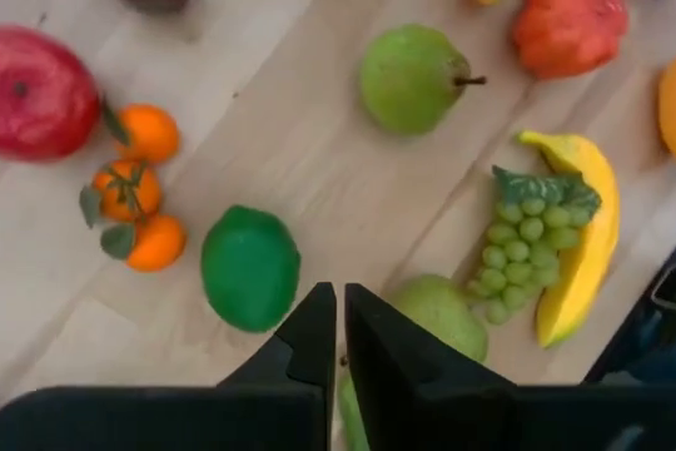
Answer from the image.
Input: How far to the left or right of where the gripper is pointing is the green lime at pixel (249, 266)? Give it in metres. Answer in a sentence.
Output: To line the gripper up with the green lime at pixel (249, 266), it needs to move 0.043 m left.
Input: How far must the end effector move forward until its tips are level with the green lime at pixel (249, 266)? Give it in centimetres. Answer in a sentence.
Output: For the fingertips to be even with the green lime at pixel (249, 266), the arm must advance 13.9 cm.
